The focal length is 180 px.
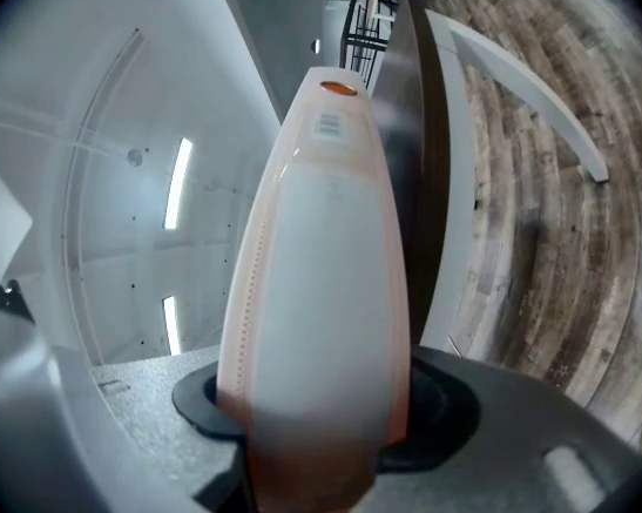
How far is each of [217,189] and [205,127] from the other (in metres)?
1.515

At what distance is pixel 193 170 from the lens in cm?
294.2

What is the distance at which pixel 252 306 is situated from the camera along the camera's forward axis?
7.5cm

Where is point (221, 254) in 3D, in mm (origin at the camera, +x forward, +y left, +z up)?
(4753, 2878, 55)

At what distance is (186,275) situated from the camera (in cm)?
339.1

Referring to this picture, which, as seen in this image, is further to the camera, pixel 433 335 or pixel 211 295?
pixel 211 295

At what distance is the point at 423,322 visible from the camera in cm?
12.1

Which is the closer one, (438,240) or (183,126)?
(438,240)

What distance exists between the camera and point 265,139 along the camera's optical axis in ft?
12.486

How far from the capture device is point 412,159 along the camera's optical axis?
127 millimetres

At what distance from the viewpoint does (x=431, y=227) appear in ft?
0.374

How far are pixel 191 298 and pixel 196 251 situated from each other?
1.136 m

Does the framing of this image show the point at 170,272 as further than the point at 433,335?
Yes

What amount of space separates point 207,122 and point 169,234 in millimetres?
2424

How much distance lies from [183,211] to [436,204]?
163.19 inches

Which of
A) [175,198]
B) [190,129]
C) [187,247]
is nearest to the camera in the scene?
[175,198]

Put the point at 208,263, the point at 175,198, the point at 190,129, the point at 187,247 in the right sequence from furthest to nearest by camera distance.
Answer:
the point at 208,263 → the point at 187,247 → the point at 190,129 → the point at 175,198

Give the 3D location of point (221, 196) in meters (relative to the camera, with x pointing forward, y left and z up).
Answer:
(4.205, 2.640, 1.569)

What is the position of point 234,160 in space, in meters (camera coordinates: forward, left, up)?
(4.261, 2.407, 2.648)

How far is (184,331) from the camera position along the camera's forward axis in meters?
3.438

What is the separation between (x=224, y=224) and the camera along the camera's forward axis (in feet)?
15.330

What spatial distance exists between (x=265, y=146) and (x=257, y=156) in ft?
2.586

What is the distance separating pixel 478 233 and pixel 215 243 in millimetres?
5168
